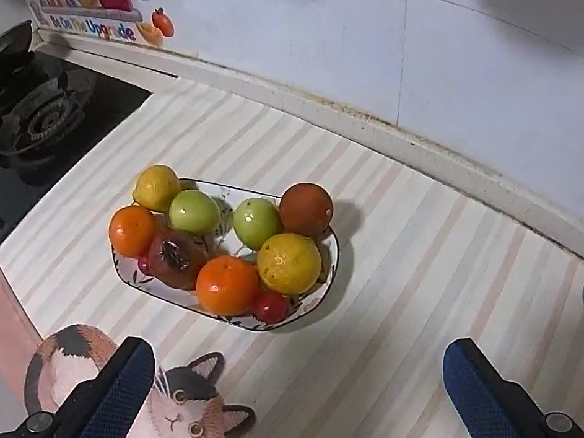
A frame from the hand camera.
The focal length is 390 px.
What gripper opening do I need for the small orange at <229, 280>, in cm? 6
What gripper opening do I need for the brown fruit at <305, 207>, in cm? 5
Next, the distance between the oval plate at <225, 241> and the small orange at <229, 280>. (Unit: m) 0.09
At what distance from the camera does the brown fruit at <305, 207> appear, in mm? 375
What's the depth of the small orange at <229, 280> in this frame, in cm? 36
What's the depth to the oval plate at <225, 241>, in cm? 44
